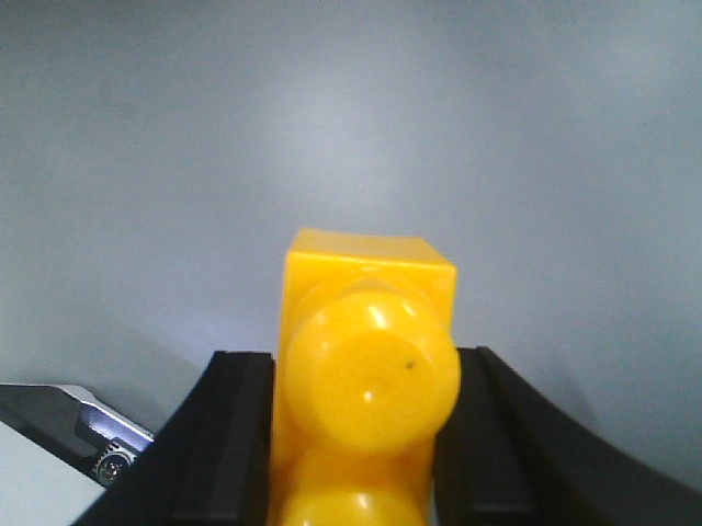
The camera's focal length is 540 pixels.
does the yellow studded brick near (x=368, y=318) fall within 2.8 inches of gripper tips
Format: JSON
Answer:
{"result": true}
